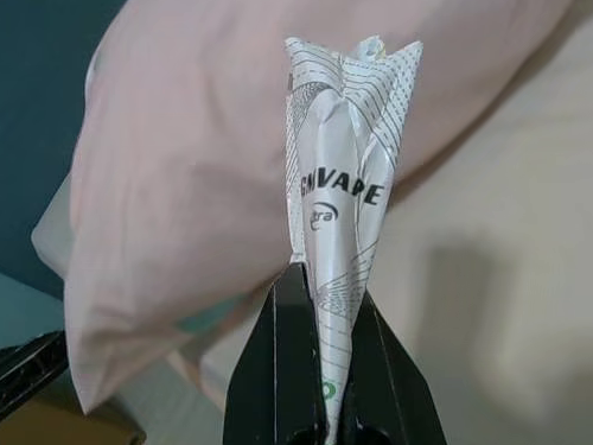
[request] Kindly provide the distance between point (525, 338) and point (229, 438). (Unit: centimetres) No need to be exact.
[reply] around 18 centimeters
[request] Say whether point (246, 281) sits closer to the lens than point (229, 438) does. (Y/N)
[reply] N
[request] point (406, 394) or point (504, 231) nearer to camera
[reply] point (406, 394)
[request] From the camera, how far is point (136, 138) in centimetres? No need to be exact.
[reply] around 25 centimeters
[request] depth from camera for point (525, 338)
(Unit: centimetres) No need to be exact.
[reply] around 21 centimeters
